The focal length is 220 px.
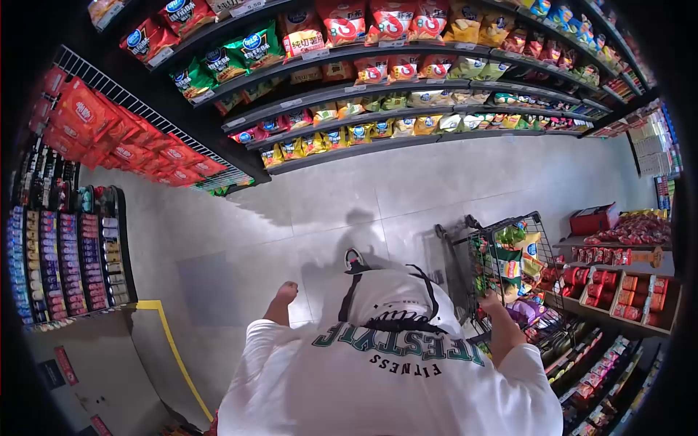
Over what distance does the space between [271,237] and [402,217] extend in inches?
35.99

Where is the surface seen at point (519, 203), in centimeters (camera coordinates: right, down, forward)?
(143.2, -20.5, 146.3)

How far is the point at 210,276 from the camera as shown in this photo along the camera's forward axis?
60.26 inches

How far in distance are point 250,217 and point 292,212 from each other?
33.3 centimetres

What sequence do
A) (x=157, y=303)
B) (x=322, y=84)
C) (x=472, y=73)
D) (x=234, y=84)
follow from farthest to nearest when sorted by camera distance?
(x=157, y=303)
(x=322, y=84)
(x=472, y=73)
(x=234, y=84)

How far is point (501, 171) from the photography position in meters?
1.474

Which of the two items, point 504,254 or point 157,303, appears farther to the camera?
point 157,303

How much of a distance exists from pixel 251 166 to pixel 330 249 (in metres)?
0.731

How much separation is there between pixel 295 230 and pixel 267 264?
1.076ft

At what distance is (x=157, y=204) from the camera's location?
4.685 ft

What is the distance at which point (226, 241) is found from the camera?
5.076ft

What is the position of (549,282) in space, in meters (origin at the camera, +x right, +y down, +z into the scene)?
(1.587, 0.433, 1.186)

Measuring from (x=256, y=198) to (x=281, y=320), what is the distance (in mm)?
1144

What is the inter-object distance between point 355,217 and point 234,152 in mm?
839

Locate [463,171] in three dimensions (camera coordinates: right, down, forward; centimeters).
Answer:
(84.4, -41.6, 145.5)

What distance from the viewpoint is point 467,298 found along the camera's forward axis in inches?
42.04

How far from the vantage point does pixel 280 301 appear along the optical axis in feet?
2.156

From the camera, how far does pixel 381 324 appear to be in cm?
36.1

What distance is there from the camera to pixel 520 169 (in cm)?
151.3

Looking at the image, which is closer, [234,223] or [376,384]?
[376,384]

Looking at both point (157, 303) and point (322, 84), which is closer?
point (322, 84)

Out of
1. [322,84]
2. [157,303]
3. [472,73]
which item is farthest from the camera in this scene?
[157,303]

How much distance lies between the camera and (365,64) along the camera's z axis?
700 mm
